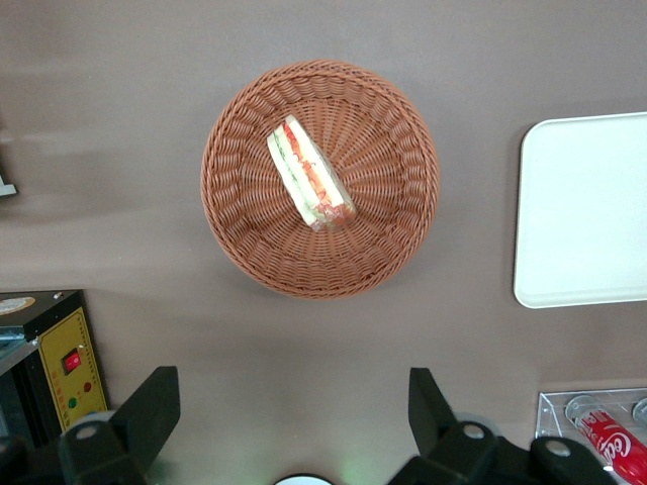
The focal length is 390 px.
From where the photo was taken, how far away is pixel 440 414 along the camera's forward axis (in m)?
0.11

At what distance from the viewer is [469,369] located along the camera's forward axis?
614 millimetres

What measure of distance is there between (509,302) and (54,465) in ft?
1.94

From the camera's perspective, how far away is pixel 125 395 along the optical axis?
2.080 ft

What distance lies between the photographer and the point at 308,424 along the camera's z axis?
2.119 ft

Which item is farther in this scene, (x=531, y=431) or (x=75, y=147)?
(x=531, y=431)

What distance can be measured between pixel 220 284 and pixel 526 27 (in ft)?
1.72

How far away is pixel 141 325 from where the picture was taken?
59.8 centimetres

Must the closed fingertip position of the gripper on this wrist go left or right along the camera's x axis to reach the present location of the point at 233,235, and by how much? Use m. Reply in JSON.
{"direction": "left", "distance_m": 0.110}

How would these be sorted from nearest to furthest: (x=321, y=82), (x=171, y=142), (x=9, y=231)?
(x=321, y=82) → (x=171, y=142) → (x=9, y=231)

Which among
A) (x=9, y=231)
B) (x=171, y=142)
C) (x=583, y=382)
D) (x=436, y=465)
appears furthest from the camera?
(x=583, y=382)

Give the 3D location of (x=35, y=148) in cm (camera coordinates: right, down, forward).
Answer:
(-39.1, -13.4, 52.5)

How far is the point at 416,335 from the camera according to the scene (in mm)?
598

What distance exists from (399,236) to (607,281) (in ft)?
1.07

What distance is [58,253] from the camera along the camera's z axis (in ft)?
1.86

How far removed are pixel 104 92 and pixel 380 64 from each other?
14.05 inches

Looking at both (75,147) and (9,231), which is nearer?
(75,147)

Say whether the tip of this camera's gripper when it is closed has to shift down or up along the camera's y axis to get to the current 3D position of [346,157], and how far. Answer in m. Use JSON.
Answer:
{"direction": "up", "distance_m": 0.169}

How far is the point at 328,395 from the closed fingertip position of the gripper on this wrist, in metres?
0.50

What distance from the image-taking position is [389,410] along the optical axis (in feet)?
2.09

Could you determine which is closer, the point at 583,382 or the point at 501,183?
the point at 501,183

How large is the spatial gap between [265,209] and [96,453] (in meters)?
0.45

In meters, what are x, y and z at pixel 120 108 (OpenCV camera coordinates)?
(-0.269, -0.182, 0.510)

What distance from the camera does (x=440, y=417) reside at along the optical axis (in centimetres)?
11.3

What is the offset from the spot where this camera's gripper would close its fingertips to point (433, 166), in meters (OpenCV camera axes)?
(0.140, -0.150, 0.307)

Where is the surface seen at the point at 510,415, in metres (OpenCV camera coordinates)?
(0.300, 0.275, 0.637)

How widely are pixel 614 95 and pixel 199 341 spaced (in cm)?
66.6
